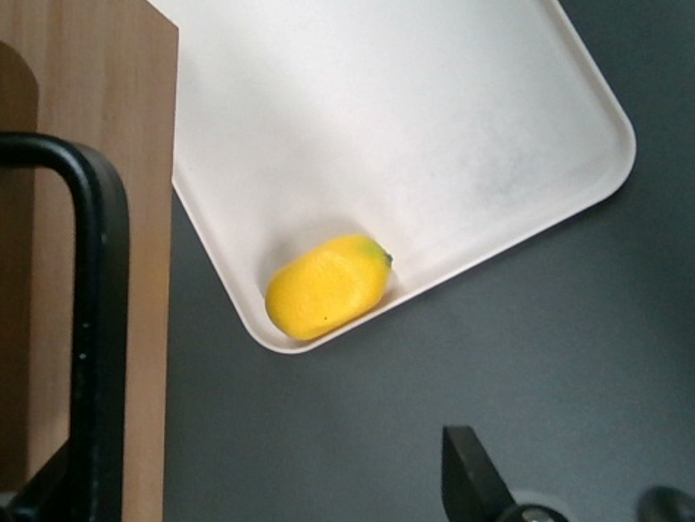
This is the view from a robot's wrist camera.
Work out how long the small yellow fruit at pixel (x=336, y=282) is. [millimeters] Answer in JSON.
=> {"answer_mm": 81}
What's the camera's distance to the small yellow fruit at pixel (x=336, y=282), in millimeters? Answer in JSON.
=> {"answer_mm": 334}
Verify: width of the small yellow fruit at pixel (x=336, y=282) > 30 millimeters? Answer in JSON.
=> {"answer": true}
